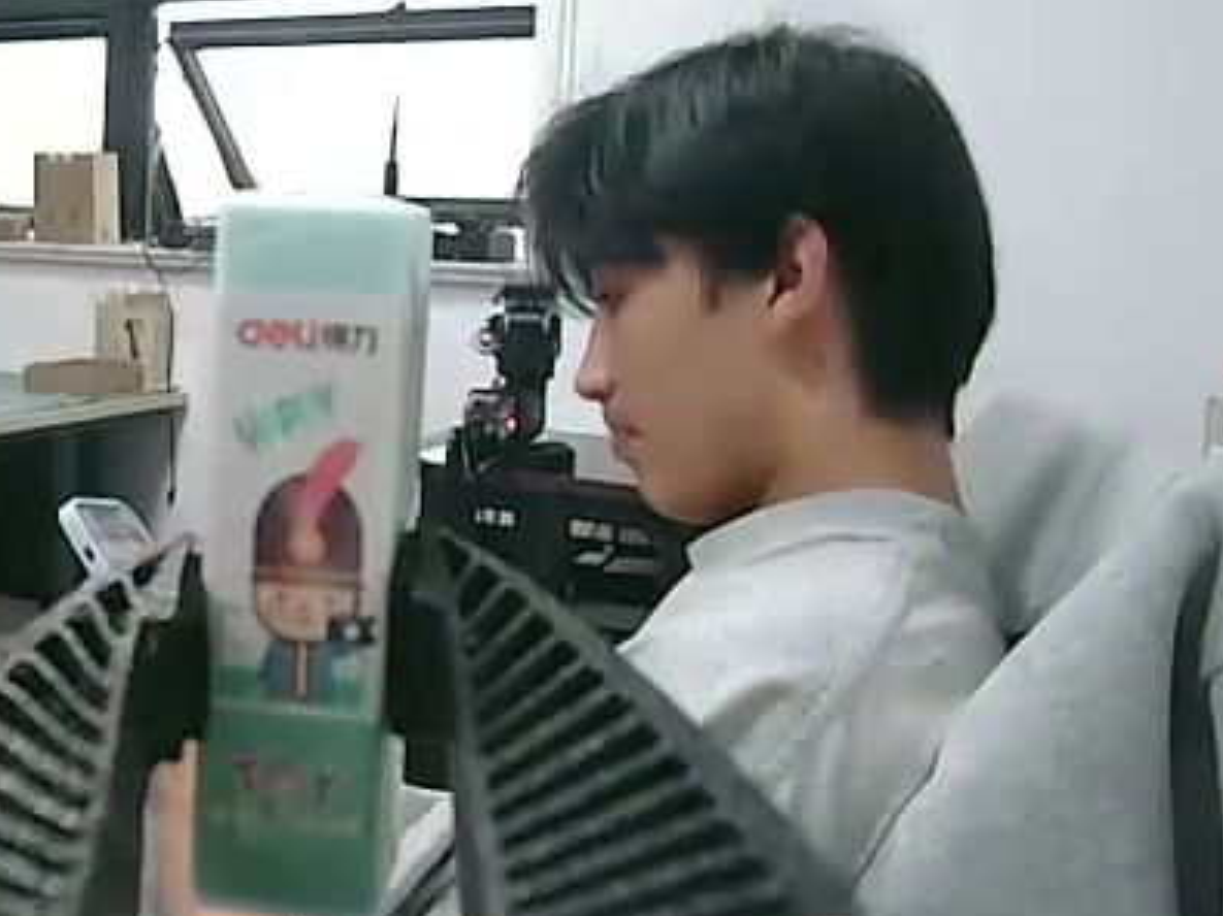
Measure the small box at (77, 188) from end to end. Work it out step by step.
Physical size ≈ 17.2 cm
Edges: (77, 153), (77, 242)
Apparent size = 242 - 153 = 89 px
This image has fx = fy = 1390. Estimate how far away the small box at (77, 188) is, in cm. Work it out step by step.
Depth = focal length * physical size / apparent size = 1390 * 17.2 / 89 = 268.6 cm
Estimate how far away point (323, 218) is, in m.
0.126
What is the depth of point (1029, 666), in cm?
49.1
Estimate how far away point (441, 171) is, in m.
2.320
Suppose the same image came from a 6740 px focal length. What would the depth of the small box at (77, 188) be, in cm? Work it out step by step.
Depth = focal length * physical size / apparent size = 6740 * 17.2 / 89 = 1302.6 cm
